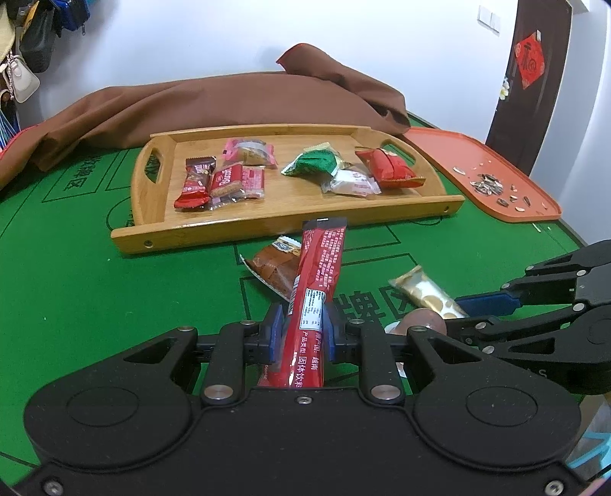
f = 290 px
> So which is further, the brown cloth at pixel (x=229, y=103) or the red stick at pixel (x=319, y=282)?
the brown cloth
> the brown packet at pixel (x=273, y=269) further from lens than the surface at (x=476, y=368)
yep
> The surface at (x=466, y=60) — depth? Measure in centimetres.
about 95.5 centimetres
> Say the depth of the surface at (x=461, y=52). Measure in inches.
about 36.3 inches
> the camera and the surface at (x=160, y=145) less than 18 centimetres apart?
nope
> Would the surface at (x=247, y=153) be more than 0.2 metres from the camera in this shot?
yep
